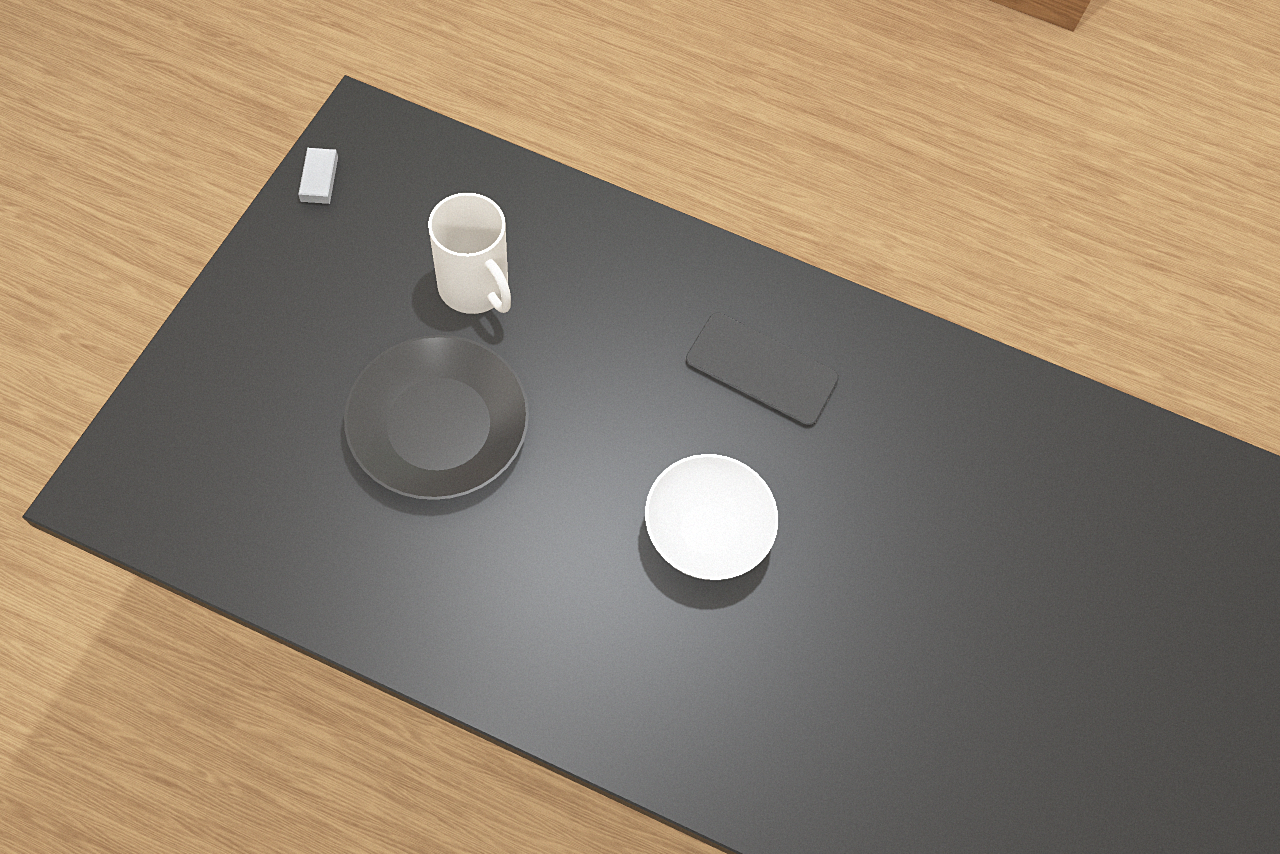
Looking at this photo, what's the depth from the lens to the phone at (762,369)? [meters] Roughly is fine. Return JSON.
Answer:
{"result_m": 1.3}
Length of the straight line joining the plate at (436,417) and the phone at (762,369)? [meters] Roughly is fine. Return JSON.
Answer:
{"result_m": 0.4}
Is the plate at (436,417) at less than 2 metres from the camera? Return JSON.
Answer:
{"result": true}
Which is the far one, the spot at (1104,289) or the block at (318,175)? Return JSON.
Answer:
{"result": "spot at (1104,289)"}
